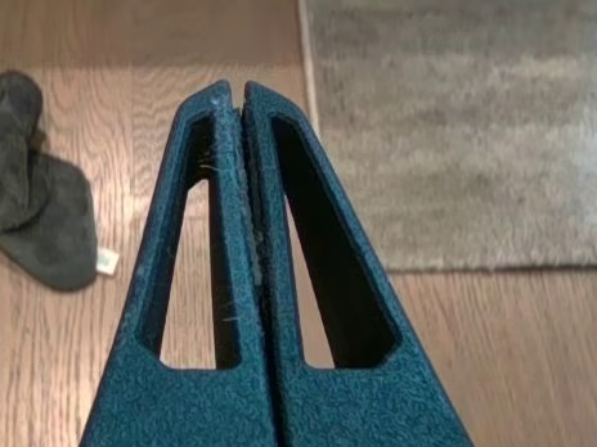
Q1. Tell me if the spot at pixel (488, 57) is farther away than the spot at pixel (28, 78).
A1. yes

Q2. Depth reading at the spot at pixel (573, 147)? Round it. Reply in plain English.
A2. From the lens, the spot at pixel (573, 147) is about 0.78 m away.

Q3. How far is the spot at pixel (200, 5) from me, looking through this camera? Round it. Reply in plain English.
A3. As far as I can tell, the spot at pixel (200, 5) is 0.77 m from the camera.

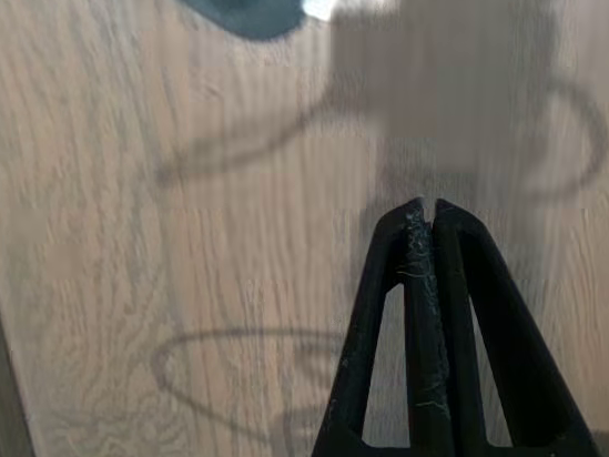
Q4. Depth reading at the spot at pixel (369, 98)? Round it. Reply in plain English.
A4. From the lens, the spot at pixel (369, 98) is about 0.42 m away.

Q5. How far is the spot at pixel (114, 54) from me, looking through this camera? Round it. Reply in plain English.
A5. As far as I can tell, the spot at pixel (114, 54) is 0.43 m from the camera.

